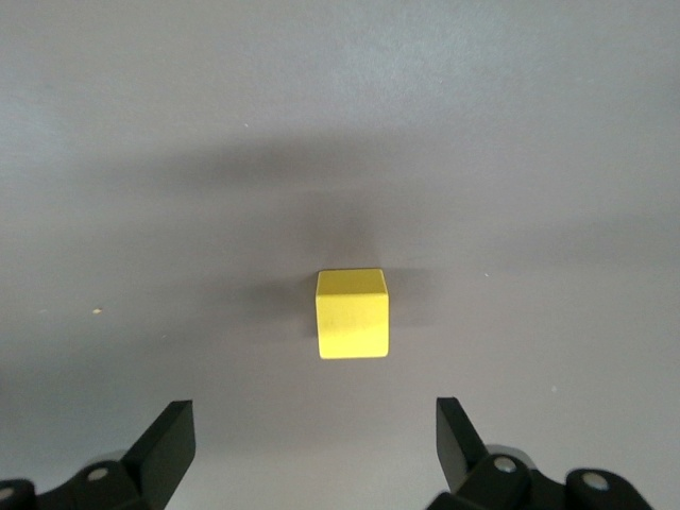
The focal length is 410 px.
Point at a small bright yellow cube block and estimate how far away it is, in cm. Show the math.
Location: (353, 316)
Opposite edges: (352, 269), (352, 358)
Size in the image = 358 − 269 = 89 px
Physical size ≈ 6.6 cm
Distance from the camera = focal length × physical size / size in the image = 410 × 6.6 / 89 = 30.4 cm
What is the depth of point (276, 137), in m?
0.288
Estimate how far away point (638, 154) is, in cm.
28.8
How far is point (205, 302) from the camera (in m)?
0.332
